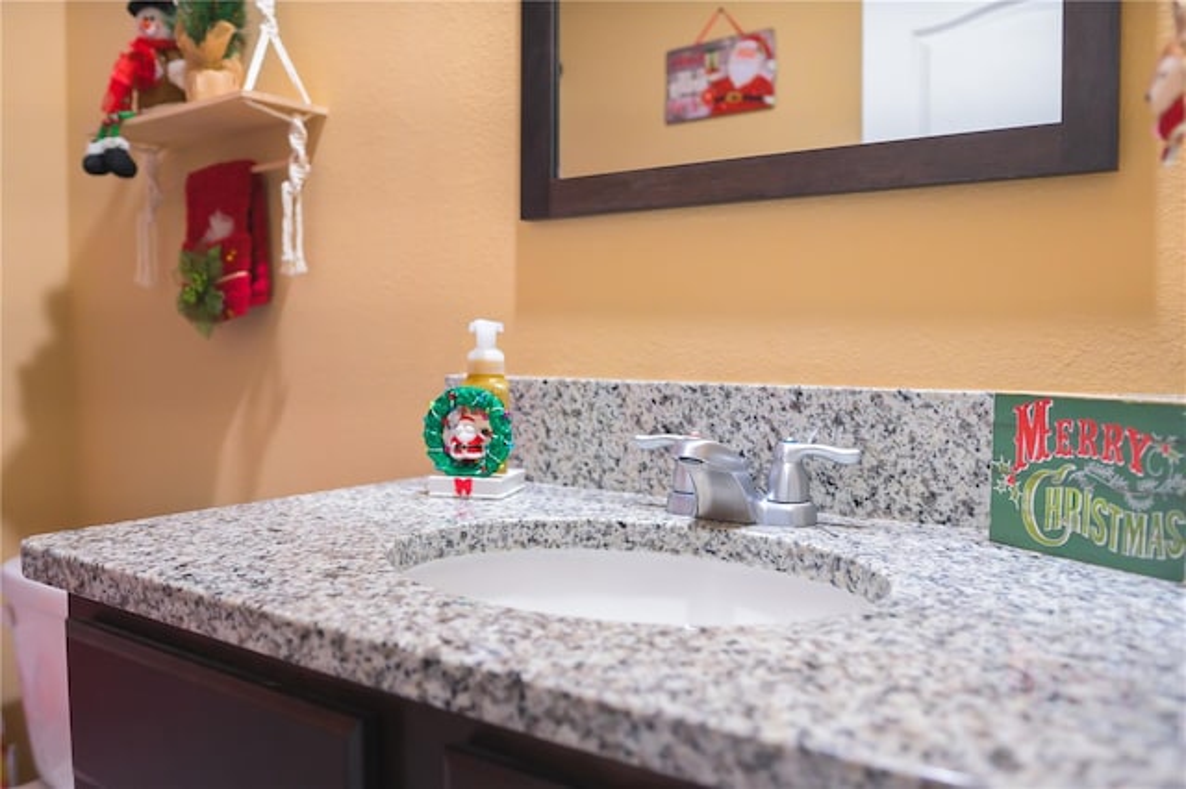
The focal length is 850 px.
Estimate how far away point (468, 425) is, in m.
0.916
